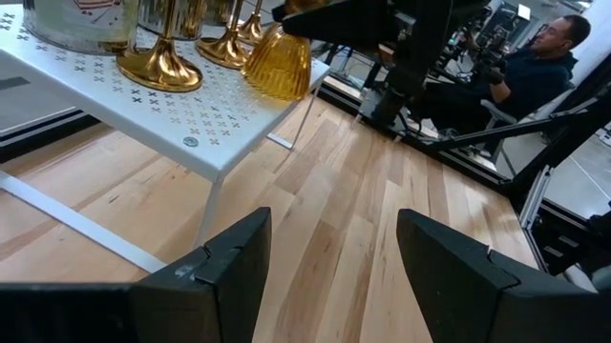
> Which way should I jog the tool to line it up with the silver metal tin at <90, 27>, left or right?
left
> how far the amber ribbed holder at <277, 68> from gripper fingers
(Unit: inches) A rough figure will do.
around 8in
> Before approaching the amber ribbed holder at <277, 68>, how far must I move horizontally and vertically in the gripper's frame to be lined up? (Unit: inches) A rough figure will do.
left: 2in, then up: 2in
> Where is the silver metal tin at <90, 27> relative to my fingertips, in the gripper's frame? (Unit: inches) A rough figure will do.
left: 7in, then up: 3in, then forward: 6in
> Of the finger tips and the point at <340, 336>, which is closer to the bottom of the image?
the point at <340, 336>
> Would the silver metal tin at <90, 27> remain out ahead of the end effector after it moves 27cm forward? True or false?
false
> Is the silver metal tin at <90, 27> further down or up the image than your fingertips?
up
